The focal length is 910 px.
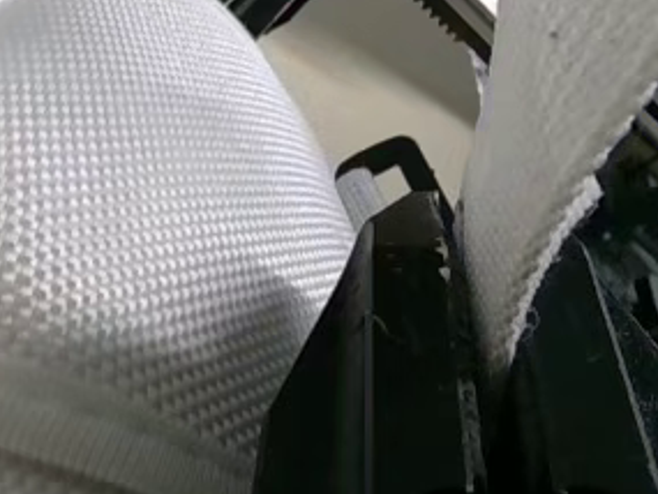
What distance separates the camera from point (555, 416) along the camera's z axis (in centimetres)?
6.1

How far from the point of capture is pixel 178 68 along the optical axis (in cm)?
11.4

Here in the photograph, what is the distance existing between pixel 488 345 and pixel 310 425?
0.015m

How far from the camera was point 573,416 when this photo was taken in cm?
6.1

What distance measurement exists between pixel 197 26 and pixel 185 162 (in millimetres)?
33

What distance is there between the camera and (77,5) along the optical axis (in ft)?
0.353

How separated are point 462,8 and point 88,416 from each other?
128 millimetres

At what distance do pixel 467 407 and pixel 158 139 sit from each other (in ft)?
0.172

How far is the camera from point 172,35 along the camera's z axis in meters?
0.119

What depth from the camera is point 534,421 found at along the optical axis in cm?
6.1

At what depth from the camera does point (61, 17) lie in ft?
0.341

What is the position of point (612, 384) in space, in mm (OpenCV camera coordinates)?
(20, 9, 63)

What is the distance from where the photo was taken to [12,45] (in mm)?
95

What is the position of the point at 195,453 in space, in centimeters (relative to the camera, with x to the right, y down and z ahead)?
(-1.1, 1.7, 8.0)

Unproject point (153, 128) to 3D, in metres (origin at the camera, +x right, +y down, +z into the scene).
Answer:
(-0.020, -0.013, 0.102)

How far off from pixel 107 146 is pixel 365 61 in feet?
0.634

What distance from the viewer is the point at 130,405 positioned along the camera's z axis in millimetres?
78
